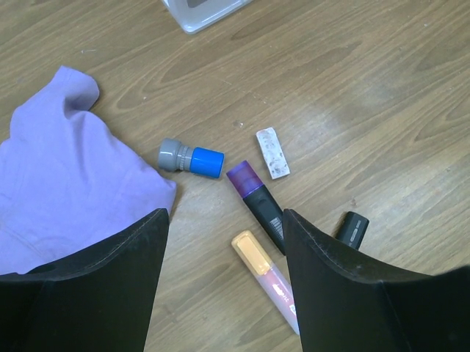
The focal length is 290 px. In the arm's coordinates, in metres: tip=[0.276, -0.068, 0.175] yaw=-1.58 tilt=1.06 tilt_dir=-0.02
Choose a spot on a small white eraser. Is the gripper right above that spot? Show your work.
Small white eraser: pixel (268, 141)
Spot straight below the gripper: (230, 224)
Offset right in the image ≈ 0.040 m
Offset up in the image ≈ 0.087 m
Image right, in the arm's axes = (cos(yaw), sin(yaw)) = (cos(-1.58), sin(-1.58)) = (-0.009, -1.000)
Image up, in the arm's axes = (-sin(yaw), cos(yaw)) = (1.000, -0.009)
Move = offset right * image right + offset up * image up = 0.040 * (-0.009, -1.000) + 0.087 * (1.000, -0.009) = (0.087, -0.041) m
Goal = tip + move = (0.276, -0.068) + (0.087, -0.041) = (0.363, -0.109) m
Distance to move = sqrt(0.087^2 + (-0.041)^2) = 0.096 m
Lined up (within 0.02 m)? 0.096 >= 0.02, so no
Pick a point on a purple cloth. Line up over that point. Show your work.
Purple cloth: pixel (76, 186)
Spot straight below the gripper: (230, 224)
Offset right in the image ≈ -0.146 m
Offset up in the image ≈ 0.035 m
Image right, in the arm's axes = (cos(yaw), sin(yaw)) = (cos(-1.58), sin(-1.58)) = (-0.009, -1.000)
Image up, in the arm's axes = (-sin(yaw), cos(yaw)) = (1.000, -0.009)
Move = offset right * image right + offset up * image up = -0.146 * (-0.009, -1.000) + 0.035 * (1.000, -0.009) = (0.036, 0.146) m
Goal = tip + move = (0.276, -0.068) + (0.036, 0.146) = (0.312, 0.078) m
Distance to move = sqrt(0.036^2 + 0.146^2) = 0.150 m
Already lined up (within 0.02 m)? 0.150 >= 0.02, so no
